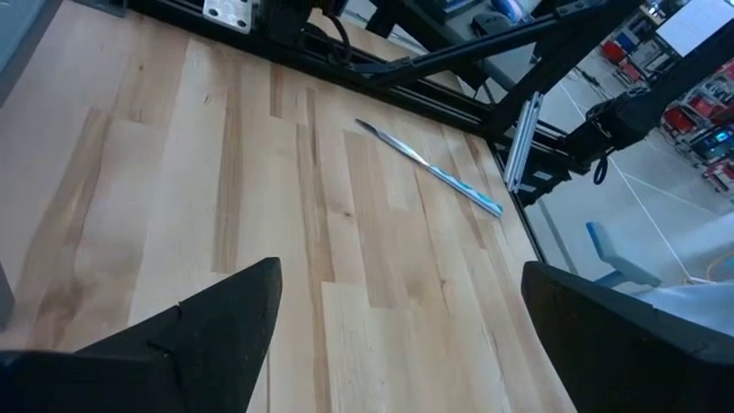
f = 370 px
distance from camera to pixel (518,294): 17.0 inches
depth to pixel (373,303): 12.7 inches
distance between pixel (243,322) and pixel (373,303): 9.8 inches
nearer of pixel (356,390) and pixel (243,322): pixel (243,322)
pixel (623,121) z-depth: 25.3 inches
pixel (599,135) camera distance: 26.9 inches
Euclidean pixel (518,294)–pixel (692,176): 211.8 inches
